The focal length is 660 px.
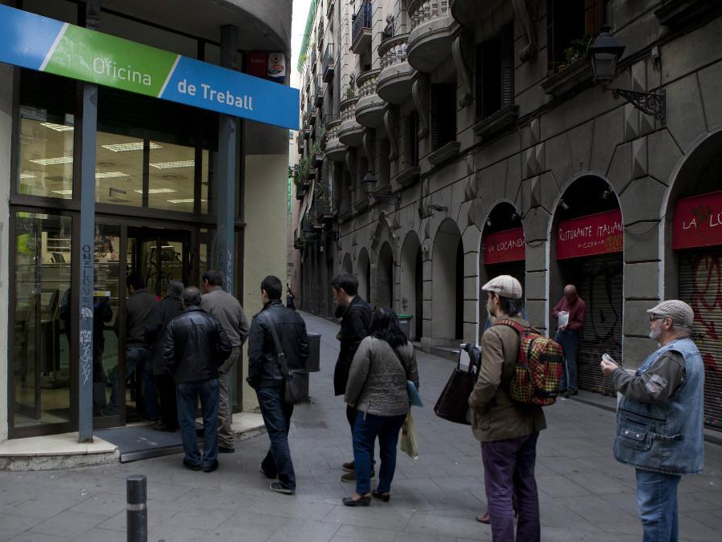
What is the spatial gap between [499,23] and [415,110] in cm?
639

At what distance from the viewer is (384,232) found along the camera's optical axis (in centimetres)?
2382

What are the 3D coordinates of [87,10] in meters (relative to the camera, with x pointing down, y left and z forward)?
(-2.69, 2.83, 6.75)

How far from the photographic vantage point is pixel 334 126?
29072 millimetres

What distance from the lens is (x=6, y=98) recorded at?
6.44m

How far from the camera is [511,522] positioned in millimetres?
4210

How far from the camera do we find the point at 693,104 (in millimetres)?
8466

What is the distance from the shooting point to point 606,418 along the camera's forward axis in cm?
946

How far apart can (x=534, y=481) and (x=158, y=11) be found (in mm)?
6622

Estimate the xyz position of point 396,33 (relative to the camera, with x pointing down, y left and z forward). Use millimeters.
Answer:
(-7559, -1113, 21090)

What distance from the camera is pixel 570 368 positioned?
434 inches

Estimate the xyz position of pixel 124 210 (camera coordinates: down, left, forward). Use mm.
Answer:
(-705, 2757, 7632)

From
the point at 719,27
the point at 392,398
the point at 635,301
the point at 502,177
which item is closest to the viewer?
the point at 392,398

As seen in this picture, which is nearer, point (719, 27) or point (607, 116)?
point (719, 27)

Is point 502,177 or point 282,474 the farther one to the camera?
point 502,177

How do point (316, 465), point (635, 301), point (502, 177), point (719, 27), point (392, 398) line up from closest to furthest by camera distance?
point (392, 398), point (316, 465), point (719, 27), point (635, 301), point (502, 177)

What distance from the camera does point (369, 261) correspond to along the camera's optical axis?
1080 inches

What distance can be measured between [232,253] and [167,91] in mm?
2006

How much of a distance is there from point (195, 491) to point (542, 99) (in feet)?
31.9

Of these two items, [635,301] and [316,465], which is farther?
[635,301]

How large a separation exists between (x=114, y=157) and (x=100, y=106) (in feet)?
1.99

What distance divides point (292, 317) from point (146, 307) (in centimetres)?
248

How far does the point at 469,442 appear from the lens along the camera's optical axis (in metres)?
8.00
